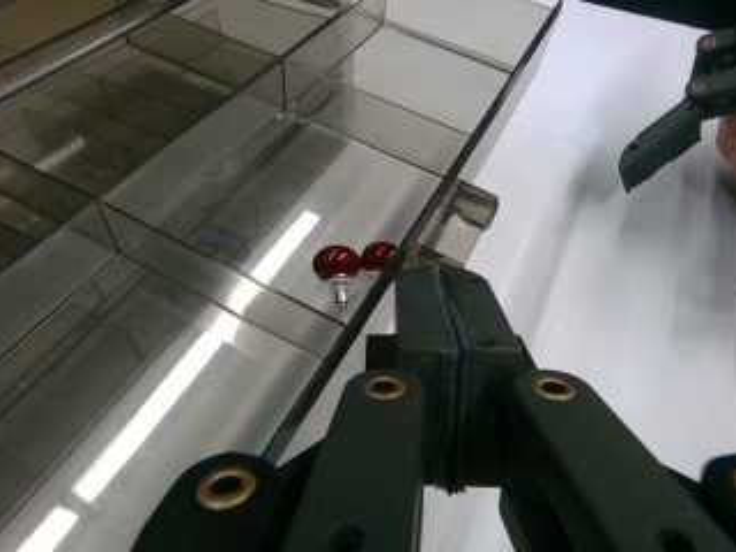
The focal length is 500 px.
**Which is at a greater distance from the camera, the surface at 555,162 or the surface at 31,399?
Options: the surface at 31,399 | the surface at 555,162**
the surface at 555,162

**What's the depth of the surface at 532,422 in this frame?
Options: 34 millimeters | 62 millimeters**
62 millimeters

**Depth of the surface at 221,447 from the viewer?
Options: 1271 millimeters | 642 millimeters | 164 millimeters | 324 millimeters**
164 millimeters

**Find the depth of the surface at 127,500.
Options: 309 millimeters | 1251 millimeters | 622 millimeters | 154 millimeters**
154 millimeters

**How far is the surface at 463,424 from where the picture was taken?
Options: 77 millimeters | 165 millimeters**
77 millimeters

**Between the surface at 463,424 and the surface at 555,162, how far is it?
Options: 218 millimeters | 321 millimeters**
218 millimeters

